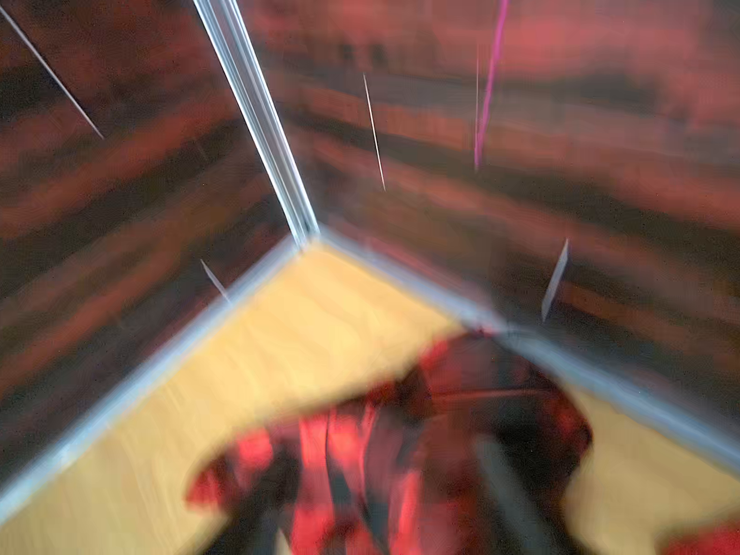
How far into the scene is the spot at (489, 69), counting from the camera?
[A] 149 mm
[B] 103 mm
[C] 216 mm
Answer: [C] 216 mm
Please report the distance between the lens and the spot at (693, 60).
[A] 149 mm
[B] 68 mm
Answer: [A] 149 mm
How much distance separates the camera from the spot at (670, 132)?
[A] 1159 mm
[B] 171 mm
[C] 613 mm
[D] 324 mm
Answer: [B] 171 mm
What's the depth of the spot at (508, 70) in this frame?
[A] 208 mm
[B] 805 mm
[C] 1582 mm
[D] 409 mm
Answer: [A] 208 mm
How do the spot at (272, 339) and the spot at (410, 94) compare, which is closer to the camera?
[A] the spot at (410, 94)
[B] the spot at (272, 339)
Answer: [A] the spot at (410, 94)
Compute the depth of the spot at (706, 160) in camera coordinates.
[A] 168 mm
[B] 310 mm
[C] 91 mm
[D] 573 mm
Answer: [A] 168 mm
